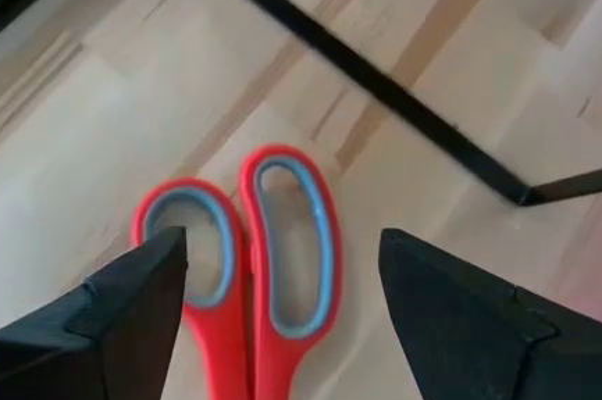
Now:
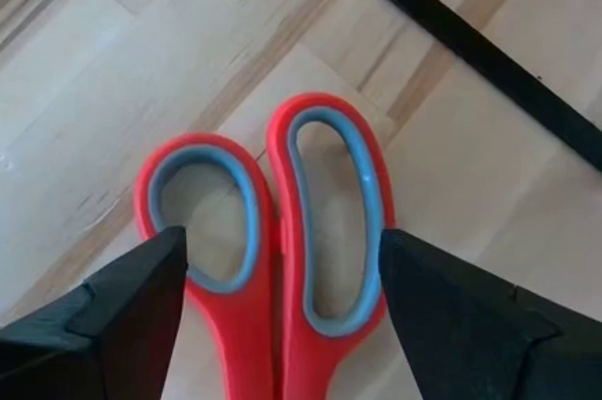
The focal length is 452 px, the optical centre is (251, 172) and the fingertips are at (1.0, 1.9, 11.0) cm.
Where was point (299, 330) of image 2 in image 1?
[267, 335]
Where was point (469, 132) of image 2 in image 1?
[401, 171]
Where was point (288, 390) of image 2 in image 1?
[259, 387]
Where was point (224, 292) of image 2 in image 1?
[206, 306]
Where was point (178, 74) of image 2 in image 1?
[164, 128]
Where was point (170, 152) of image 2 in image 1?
[159, 193]
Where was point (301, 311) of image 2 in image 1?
[268, 320]
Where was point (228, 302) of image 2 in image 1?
[209, 314]
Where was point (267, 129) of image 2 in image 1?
[238, 173]
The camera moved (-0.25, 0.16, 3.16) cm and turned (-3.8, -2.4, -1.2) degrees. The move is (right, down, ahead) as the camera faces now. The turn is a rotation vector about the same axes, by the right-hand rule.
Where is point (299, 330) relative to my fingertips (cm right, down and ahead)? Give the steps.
Match in image 1: (267, 335)
Lens distortion: small
With the camera's turn undone = (267, 335) rotated by (3.8, 2.4, 1.2) degrees = (282, 303)
Disparity in y = 303 - 330 = -27 px
Pixels from centre = 303 - 172 = 131 px
Depth = (focal length * move down - pixels from centre * move ahead) / disparity = (452 * 0.16 - 131 * 3.16) / (-27) = (72.32 - 413.96) / (-27) = -341.64 / (-27) = 12.7 cm
Right of the camera = (x - centre x) * depth / focal length = (299 - 251) * 12.7 / 452 = 1.3 cm
Down from the camera = (y - centre y) * depth / focal length = (330 - 172) * 12.7 / 452 = 4.4 cm
Offset = (right, down, depth) - fingertips = (1.3, 4.4, 12.7) - (1.0, 1.9, 11.0) = (0.3, 2.5, 1.7) cm
Between the fingers? no
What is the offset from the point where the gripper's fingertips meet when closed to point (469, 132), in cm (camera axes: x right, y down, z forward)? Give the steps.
Match in image 1: (401, 171)
Lens distortion: small
With the camera's turn undone = (401, 171) rotated by (3.8, 2.4, 1.2) degrees = (423, 144)
Disparity in x = 423 - 469 = -46 px
Pixels from centre = 423 - 251 = 172 px
Depth = (focal length * move right - pixels from centre * move ahead) / disparity = (452 * (-0.25) - 172 * 3.16) / (-46) = (-113 - 543.52) / (-46) = -656.52 / (-46) = 14.3 cm
Right of the camera = (x - centre x) * depth / focal length = (469 - 251) * 14.3 / 452 = 6.9 cm
Down from the camera = (y - centre y) * depth / focal length = (132 - 172) * 14.3 / 452 = -1.3 cm
Offset = (right, down, depth) - fingertips = (6.9, -1.3, 14.3) - (1.0, 1.9, 11.0) = (5.9, -3.2, 3.3) cm
Between the fingers? no
